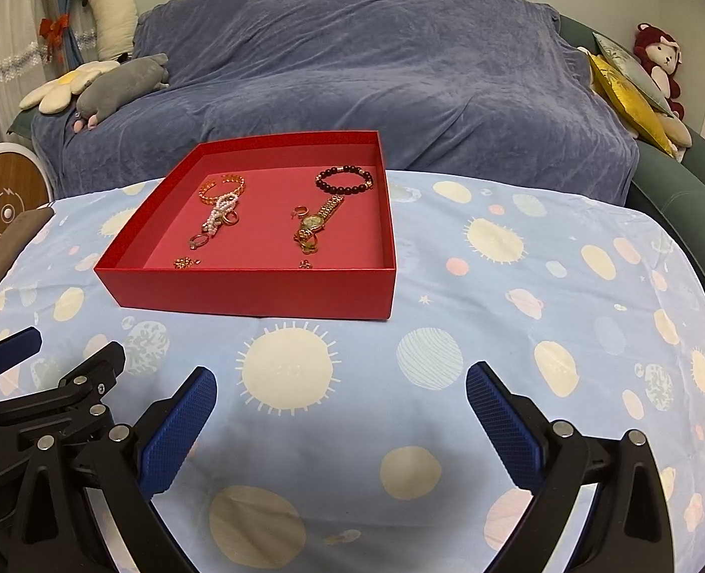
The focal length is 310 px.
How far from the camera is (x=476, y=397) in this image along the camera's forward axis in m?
0.098

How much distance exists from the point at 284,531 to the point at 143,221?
0.292 metres

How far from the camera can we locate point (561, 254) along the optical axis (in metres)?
0.272

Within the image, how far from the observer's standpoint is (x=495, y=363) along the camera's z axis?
19.6cm

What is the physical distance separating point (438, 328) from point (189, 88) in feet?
3.745

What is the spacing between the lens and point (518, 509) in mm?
127

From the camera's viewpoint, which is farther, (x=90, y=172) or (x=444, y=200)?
(x=90, y=172)

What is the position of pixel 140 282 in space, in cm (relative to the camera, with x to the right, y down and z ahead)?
(-16.1, -0.1, 19.5)

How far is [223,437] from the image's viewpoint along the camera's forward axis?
0.526 feet

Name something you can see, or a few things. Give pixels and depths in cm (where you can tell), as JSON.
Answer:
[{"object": "dark bead bracelet", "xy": [343, 179]}, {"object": "shallow red box", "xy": [258, 292], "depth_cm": 19.7}, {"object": "gold watch", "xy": [316, 223], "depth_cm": 28.3}]

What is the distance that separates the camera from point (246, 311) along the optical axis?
8.44 inches

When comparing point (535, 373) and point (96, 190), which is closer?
point (535, 373)

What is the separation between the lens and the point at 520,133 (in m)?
0.669

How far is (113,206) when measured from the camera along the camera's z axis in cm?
33.3

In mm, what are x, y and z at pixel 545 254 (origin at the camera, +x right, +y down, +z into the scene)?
(199, -31, 271)

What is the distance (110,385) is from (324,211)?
0.244 metres

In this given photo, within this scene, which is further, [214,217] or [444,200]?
[444,200]

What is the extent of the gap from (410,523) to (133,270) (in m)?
0.245
